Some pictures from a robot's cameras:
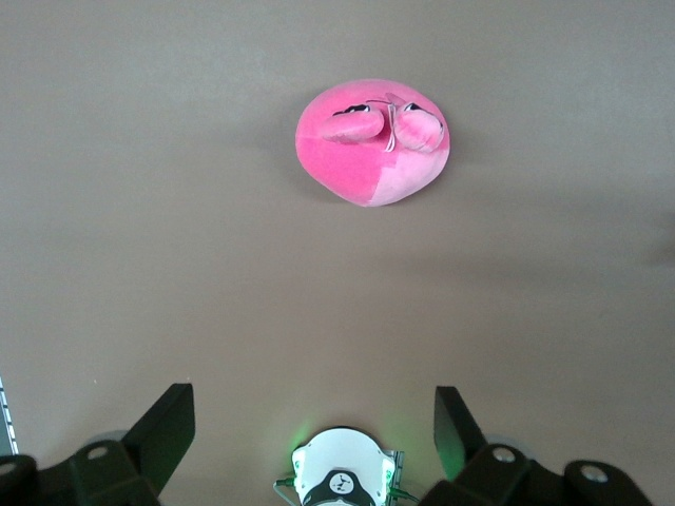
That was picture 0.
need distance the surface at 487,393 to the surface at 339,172 approximately 0.445 m
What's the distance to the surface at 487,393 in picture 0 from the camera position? approximately 0.659 m
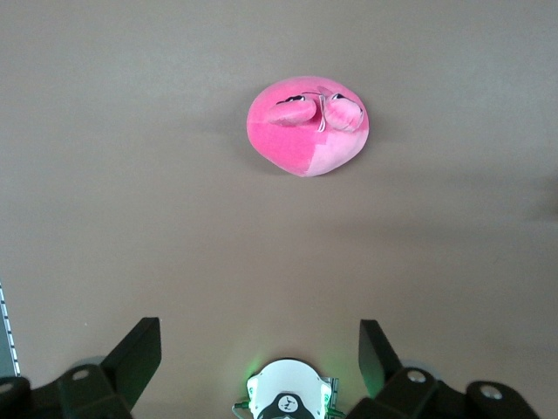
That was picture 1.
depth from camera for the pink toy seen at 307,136 approximately 0.449 m
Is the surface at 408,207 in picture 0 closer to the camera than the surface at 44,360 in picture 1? yes
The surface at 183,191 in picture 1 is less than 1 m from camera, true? yes
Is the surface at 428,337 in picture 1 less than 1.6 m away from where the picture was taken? yes
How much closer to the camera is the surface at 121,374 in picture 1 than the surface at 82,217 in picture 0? 0.508 m
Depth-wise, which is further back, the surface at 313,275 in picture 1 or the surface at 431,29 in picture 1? the surface at 313,275 in picture 1
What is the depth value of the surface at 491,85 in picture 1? approximately 0.534 m
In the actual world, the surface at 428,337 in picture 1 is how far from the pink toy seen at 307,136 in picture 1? approximately 0.488 m
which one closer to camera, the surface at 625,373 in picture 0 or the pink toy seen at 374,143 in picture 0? the pink toy seen at 374,143 in picture 0
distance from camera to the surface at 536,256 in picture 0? approximately 0.582 m
